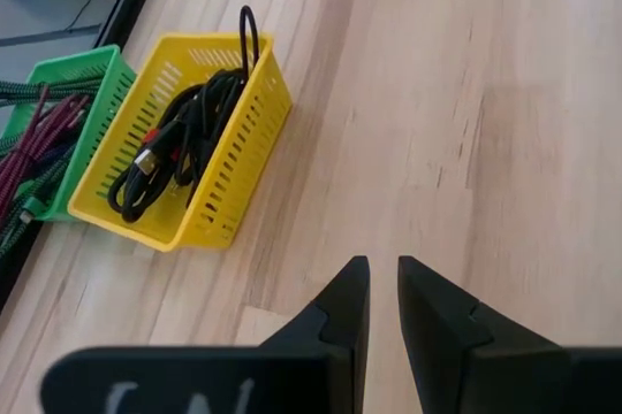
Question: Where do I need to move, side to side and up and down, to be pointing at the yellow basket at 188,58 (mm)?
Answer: left: 139, up: 69

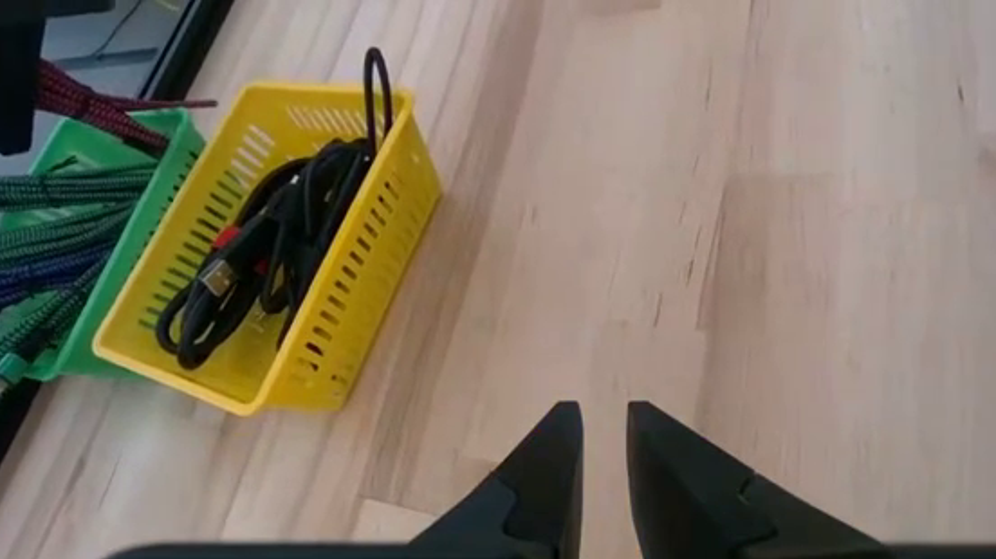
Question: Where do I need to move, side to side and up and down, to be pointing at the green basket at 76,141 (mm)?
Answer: left: 300, up: 43

